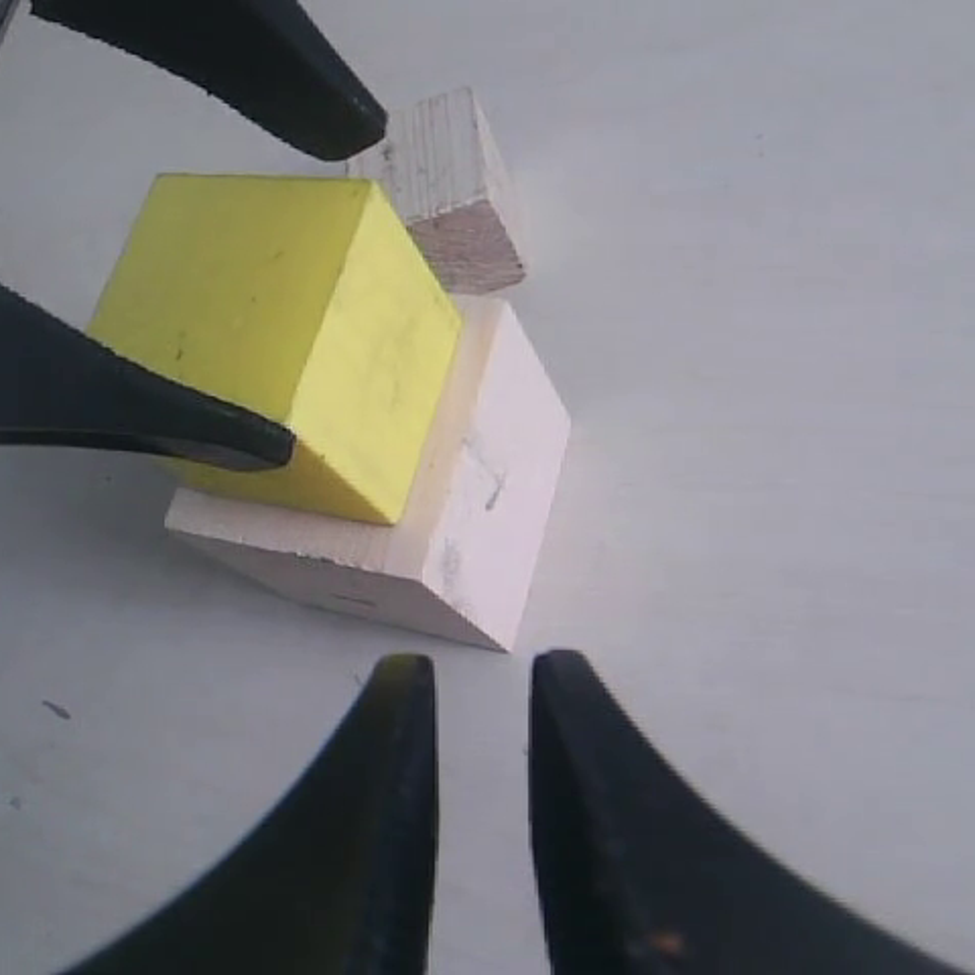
Input: An instruction says 'move ___ from the yellow cube at pixel (281, 295) to reach the large pale wooden cube at pixel (443, 573)' in the camera's view. Which word would make it wrong, right or left?
Output: Left.
Input: Suppose the camera faces due south. Is the yellow cube at pixel (281, 295) on the east or west side of the large pale wooden cube at pixel (443, 573)?
Output: East.
